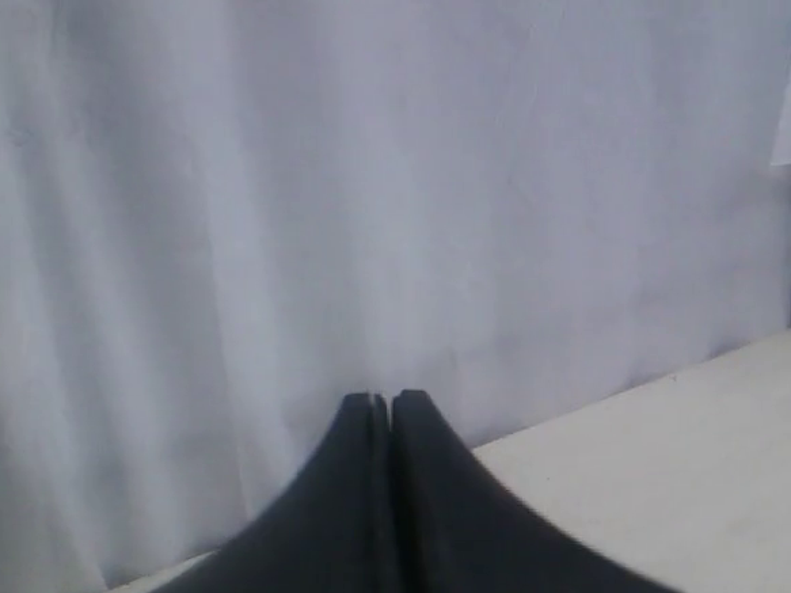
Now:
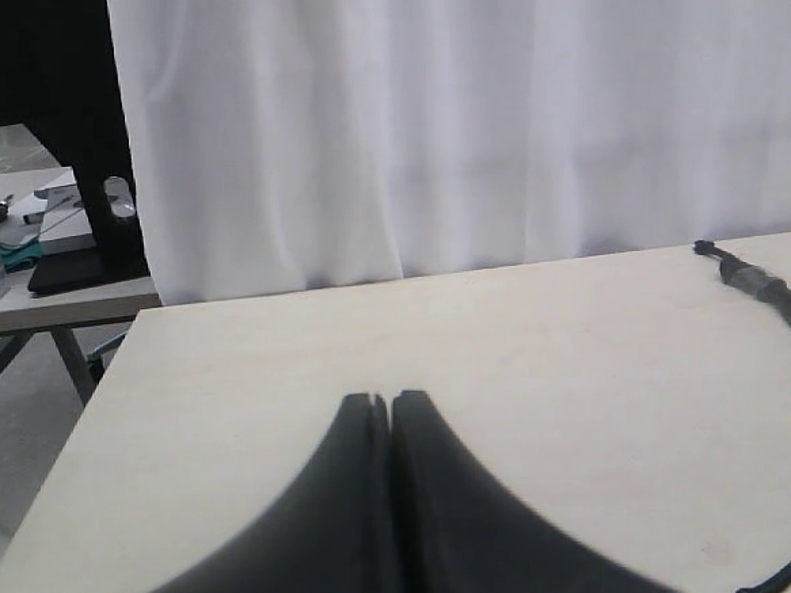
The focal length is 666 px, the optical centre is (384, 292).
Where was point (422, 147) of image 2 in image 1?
[116, 452]
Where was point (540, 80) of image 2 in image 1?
[236, 364]
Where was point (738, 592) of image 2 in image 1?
out of view
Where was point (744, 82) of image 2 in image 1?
[425, 330]
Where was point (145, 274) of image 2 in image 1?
out of view
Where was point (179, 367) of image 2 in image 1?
out of view
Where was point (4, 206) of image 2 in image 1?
out of view
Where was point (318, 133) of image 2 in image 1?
out of view
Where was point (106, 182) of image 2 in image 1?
out of view
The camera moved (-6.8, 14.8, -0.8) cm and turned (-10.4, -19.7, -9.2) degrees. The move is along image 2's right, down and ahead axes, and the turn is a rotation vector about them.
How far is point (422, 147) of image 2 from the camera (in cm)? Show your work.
Match in image 1: (116, 452)
Lens distortion: small
Corrected for the turn = (116, 452) rotated by (10.4, 19.7, 9.2) degrees = (350, 298)
Shift in y = 298 - 147 = 151 px
Pixels from centre = 298 - 292 = 6 px
Depth = (focal length * move down - pixels from centre * move ahead) / shift = (666 * 14.8 - 6 * (-0.8)) / 151 = (9856.8 - (-4.8)) / 151 = 9861.6 / 151 = 65.3 cm
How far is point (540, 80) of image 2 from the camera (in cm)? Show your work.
Match in image 1: (236, 364)
Lens distortion: small
Corrected for the turn = (236, 364) rotated by (10.4, 19.7, 9.2) degrees = (468, 236)
Shift in y = 236 - 80 = 156 px
Pixels from centre = 236 - 292 = -56 px
Depth = (focal length * move down - pixels from centre * move ahead) / shift = (666 * 14.8 - (-56) * (-0.8)) / 156 = (9856.8 - 44.8) / 156 = 9812 / 156 = 62.9 cm
